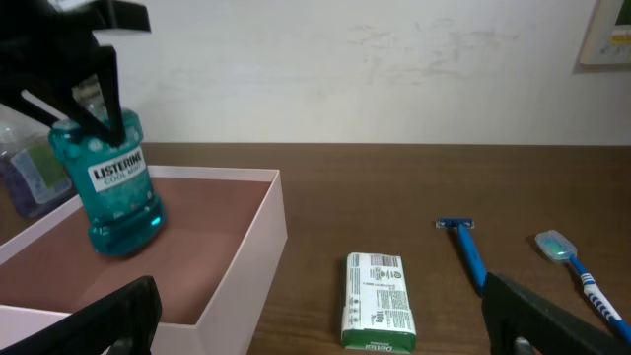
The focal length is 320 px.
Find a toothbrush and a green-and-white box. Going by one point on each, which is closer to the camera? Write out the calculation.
Toothbrush: at (557, 248), depth ~ 32.8 cm
Green-and-white box: at (378, 320), depth ~ 24.7 cm
Comparison: 24.7 < 32.8
Closer to the camera: green-and-white box
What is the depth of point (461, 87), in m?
0.551
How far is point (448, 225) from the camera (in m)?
0.383
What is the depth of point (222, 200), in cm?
37.0
